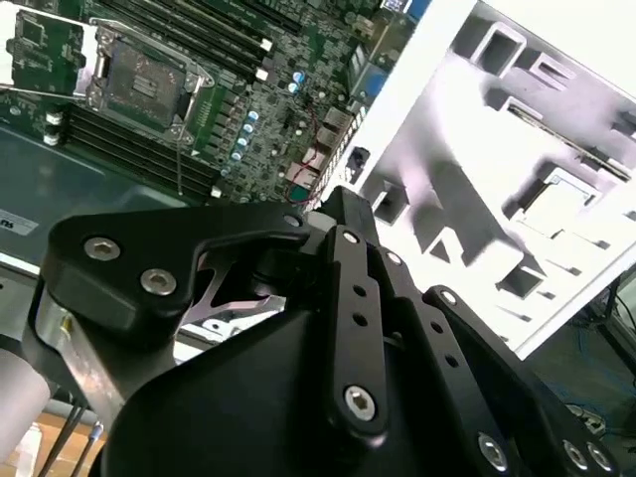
> Is point x=292, y=115 more remote from the camera than point x=603, y=353?
No.
> Now find how far the socket @ x=144, y=79 is from point x=603, y=353. Round it.
78 inches.
> Any idea how far point x=284, y=184 is from point x=127, y=19? Round it.
7 inches.
> Range to the socket @ x=144, y=79? Round it.
13 inches.
> does the camera sit more than 5.4 inches from point x=127, y=19
Yes.
> Of the two, point x=258, y=79 and point x=284, y=184, which one is farther back?
Point x=284, y=184.
> How far is point x=156, y=189 from me, looking through this camera? Round it.
15 inches.
> Along the viewing direction, how far away is point x=358, y=221? Round it.
6 inches.
